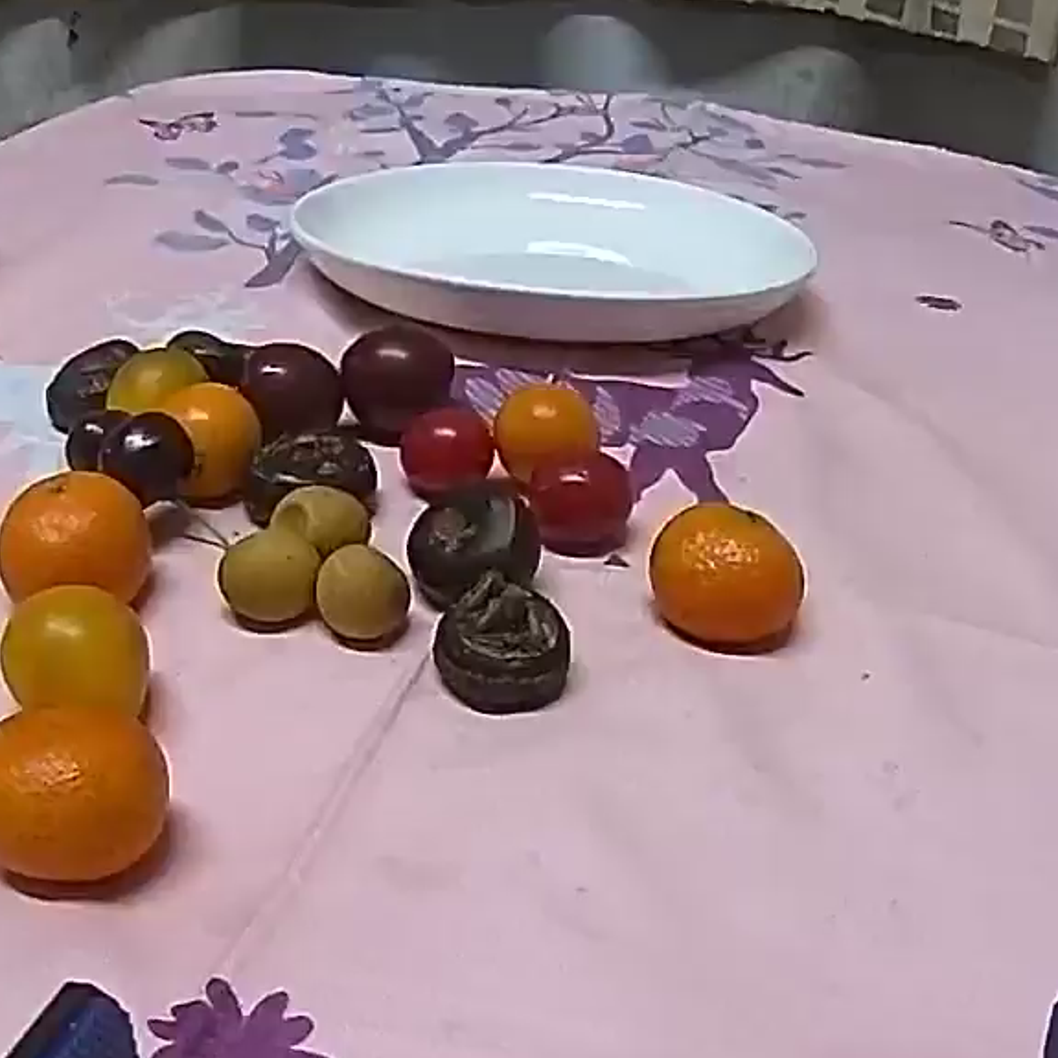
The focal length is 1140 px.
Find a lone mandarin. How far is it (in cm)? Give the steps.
Position in the image: (729, 576)
Endpoints: (648, 576), (805, 576)
Size in pixels = 805 - 648 = 157 px
True size ≈ 4.3 cm
Depth = focal length · true size / size in pixels = 1140 · 4.3 / 157 = 31.2 cm
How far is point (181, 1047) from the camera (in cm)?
18.1
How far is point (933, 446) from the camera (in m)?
0.423
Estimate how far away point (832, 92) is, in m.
1.218
